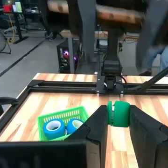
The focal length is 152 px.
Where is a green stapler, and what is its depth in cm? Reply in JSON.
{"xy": [119, 114], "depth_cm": 10.1}
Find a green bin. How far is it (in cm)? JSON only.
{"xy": [65, 114], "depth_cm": 50.7}
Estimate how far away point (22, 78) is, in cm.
253.3
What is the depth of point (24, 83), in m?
2.389
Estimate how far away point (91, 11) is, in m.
0.144
